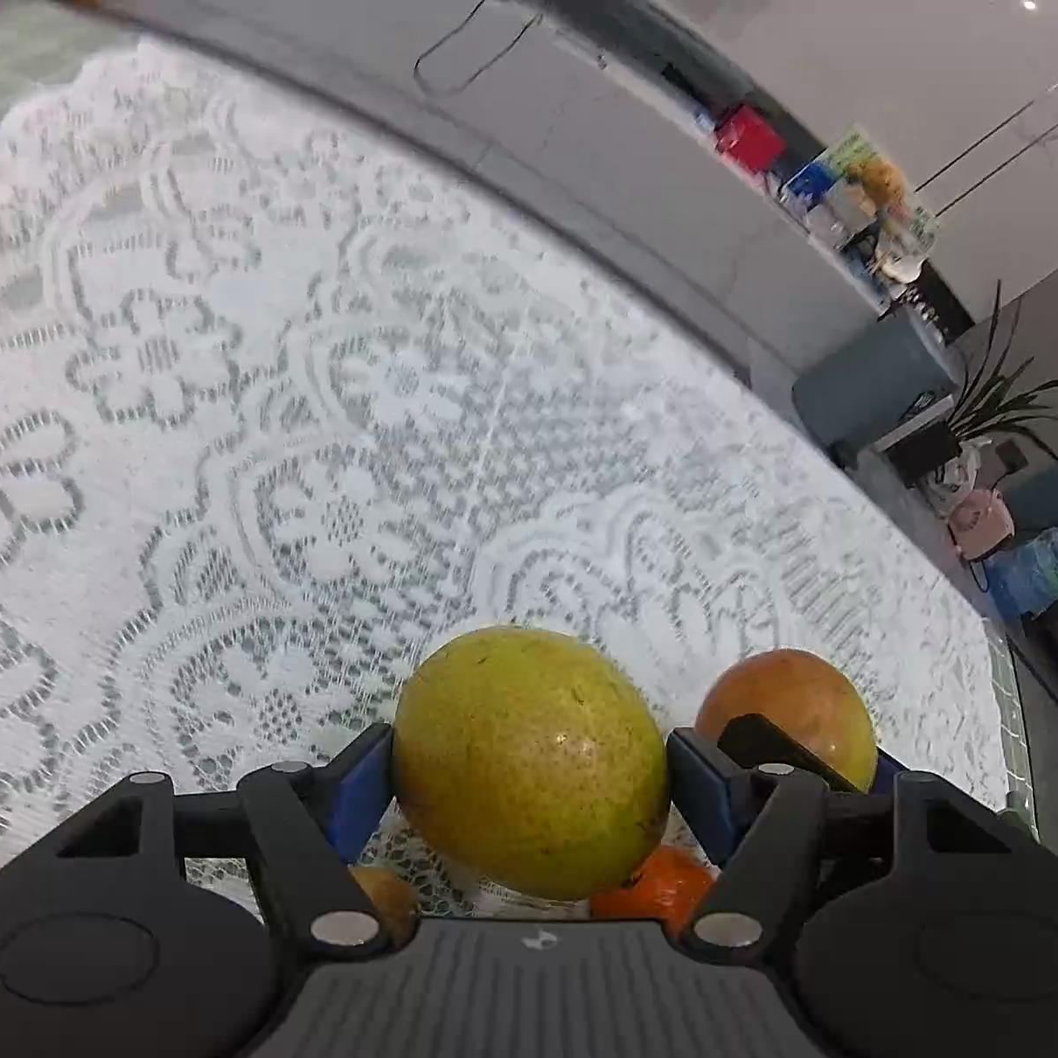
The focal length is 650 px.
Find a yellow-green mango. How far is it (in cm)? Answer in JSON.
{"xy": [532, 762], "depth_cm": 12.0}
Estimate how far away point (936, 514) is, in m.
1.97
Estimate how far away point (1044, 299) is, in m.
1.43
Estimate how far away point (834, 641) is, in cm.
37.7
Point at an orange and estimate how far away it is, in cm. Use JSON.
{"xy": [654, 884], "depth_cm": 19.1}
